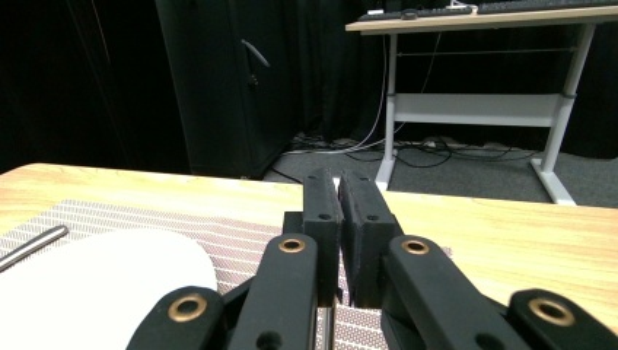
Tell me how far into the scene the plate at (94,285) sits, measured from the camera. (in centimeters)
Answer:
The plate at (94,285) sits about 25.2 centimeters away.
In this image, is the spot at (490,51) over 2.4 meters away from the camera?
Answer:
no
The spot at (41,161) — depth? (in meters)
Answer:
The spot at (41,161) sits about 1.148 meters away.
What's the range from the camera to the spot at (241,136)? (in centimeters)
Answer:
Roughly 147.6 centimeters.
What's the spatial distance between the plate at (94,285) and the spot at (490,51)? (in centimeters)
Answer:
Just about 173.1 centimeters.
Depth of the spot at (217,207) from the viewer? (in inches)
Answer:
It's about 13.6 inches away.
